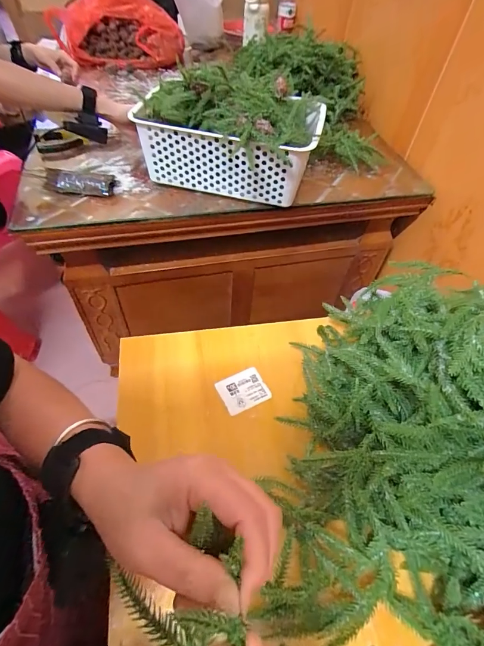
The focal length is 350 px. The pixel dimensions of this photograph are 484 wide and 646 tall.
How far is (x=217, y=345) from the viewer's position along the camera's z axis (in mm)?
485

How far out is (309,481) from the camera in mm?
358

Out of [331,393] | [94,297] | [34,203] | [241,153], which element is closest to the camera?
[331,393]

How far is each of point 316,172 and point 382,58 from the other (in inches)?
17.54

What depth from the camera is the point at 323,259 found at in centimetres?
83.3

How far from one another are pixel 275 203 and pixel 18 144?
0.90m

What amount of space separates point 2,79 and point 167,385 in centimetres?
59.5

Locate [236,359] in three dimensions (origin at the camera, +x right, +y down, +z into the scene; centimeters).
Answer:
(-0.8, 5.0, 47.2)

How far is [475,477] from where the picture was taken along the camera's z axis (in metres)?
0.30

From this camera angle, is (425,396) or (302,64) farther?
(302,64)

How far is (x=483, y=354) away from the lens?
0.30 meters

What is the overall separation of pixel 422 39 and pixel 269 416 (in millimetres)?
978

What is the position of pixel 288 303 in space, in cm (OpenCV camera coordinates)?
(12.1, -4.9, 89.7)

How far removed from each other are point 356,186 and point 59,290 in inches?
40.62

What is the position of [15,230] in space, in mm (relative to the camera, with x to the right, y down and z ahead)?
(-370, -151, 572)

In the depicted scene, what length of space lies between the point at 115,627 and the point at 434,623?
0.870 feet

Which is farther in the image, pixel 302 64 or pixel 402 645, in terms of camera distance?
pixel 302 64

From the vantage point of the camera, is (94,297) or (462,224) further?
(94,297)

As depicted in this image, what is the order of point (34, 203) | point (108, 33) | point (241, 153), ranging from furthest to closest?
1. point (108, 33)
2. point (34, 203)
3. point (241, 153)

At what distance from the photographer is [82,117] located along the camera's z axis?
652mm

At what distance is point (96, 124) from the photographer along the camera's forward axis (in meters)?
0.66

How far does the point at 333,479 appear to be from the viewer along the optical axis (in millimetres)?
370

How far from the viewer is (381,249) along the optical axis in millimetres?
852
